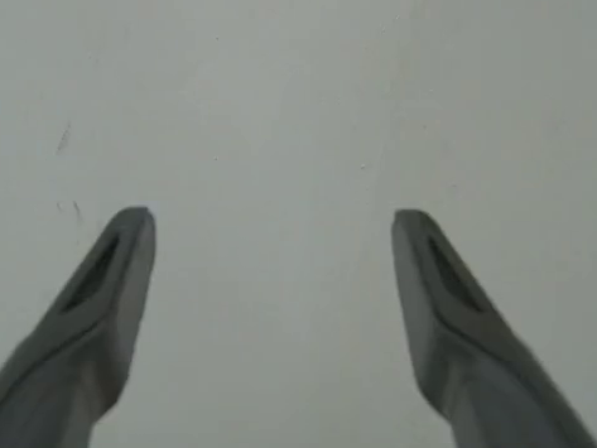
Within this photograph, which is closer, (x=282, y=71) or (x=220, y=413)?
(x=282, y=71)

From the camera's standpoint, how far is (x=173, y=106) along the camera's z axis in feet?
1.303

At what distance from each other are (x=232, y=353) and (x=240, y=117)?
0.552ft

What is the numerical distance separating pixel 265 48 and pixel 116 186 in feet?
0.442

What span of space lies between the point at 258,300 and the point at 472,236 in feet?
0.504

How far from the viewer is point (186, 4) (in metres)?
0.379

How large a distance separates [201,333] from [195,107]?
15.9 cm

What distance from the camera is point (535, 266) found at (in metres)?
0.443

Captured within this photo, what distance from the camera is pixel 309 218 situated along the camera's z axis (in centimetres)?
42.4

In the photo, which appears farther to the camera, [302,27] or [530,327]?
[530,327]

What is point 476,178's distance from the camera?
1.386ft

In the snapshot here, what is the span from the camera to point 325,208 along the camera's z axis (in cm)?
42.3

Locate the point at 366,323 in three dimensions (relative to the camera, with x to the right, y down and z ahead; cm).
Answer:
(4.7, 6.9, 45.0)

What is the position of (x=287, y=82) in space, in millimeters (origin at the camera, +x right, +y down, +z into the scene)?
(-8, -91, 396)

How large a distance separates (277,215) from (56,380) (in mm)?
351

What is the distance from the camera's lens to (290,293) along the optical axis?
0.440 m

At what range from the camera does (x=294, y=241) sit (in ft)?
1.406

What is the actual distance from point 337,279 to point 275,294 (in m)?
0.044

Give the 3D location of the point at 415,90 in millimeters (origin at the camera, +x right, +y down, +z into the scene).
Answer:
(76, -87, 402)

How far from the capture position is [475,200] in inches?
16.80
